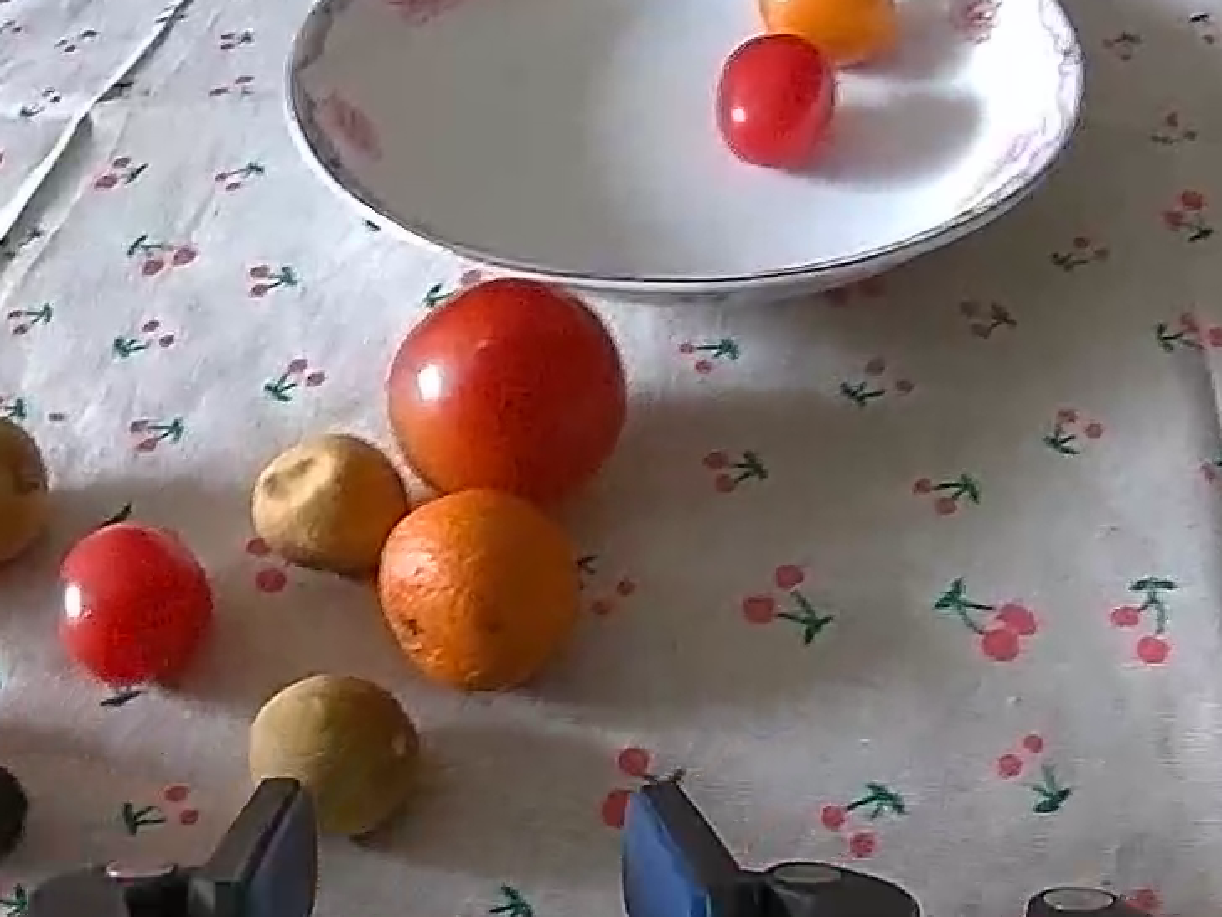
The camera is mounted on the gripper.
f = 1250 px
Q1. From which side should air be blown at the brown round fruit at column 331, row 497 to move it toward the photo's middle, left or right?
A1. left

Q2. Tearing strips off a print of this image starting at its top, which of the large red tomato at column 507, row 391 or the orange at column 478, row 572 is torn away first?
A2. the large red tomato

